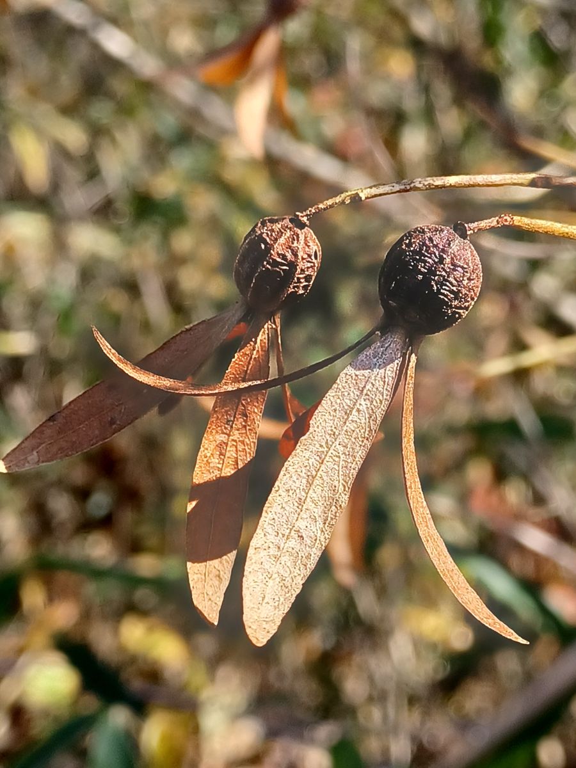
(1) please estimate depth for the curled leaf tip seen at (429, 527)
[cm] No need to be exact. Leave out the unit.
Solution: 19
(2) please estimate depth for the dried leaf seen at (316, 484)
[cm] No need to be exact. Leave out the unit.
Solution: 18
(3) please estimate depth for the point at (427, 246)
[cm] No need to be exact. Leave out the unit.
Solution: 20
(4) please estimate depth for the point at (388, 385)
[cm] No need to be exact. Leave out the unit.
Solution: 19
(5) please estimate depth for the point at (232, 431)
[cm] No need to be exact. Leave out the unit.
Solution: 19
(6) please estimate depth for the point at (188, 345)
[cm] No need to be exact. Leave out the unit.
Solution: 20
